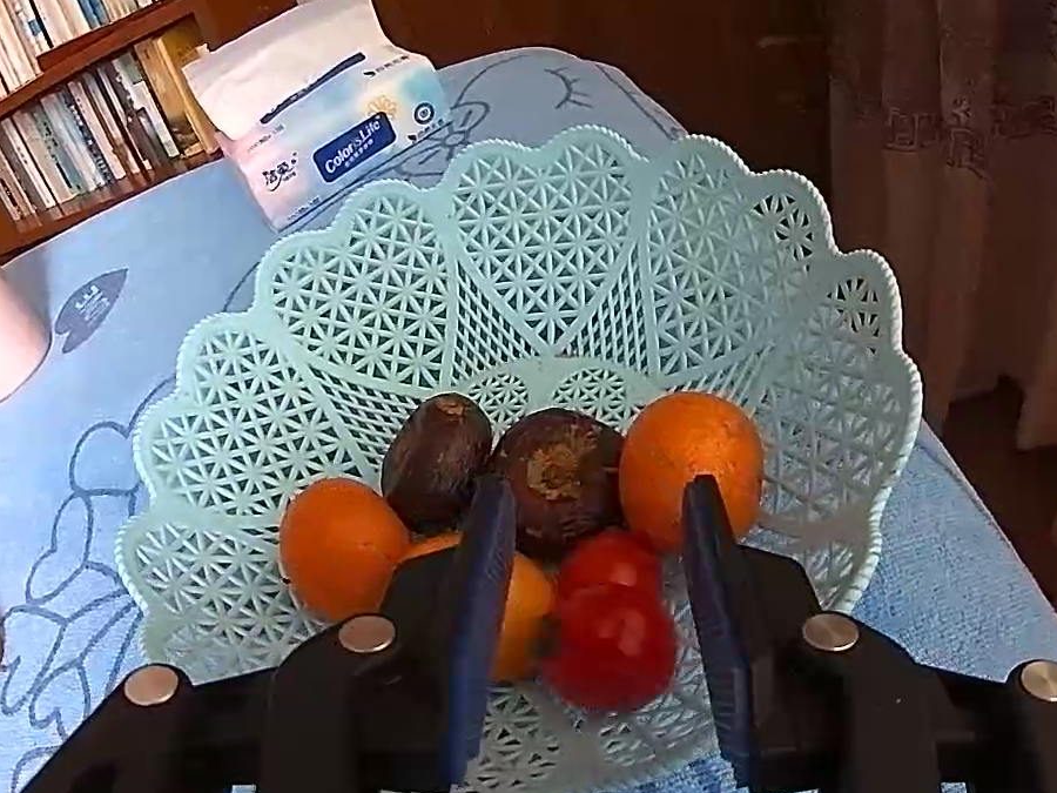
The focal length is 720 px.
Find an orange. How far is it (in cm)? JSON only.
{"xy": [687, 436], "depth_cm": 16.0}
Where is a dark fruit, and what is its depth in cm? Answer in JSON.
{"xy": [438, 451], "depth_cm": 18.6}
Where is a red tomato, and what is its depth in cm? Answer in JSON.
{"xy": [614, 658], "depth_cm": 13.3}
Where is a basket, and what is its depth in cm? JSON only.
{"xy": [596, 276], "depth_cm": 25.1}
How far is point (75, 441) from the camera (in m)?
0.274
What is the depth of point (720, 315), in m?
0.222
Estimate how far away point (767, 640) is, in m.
0.078
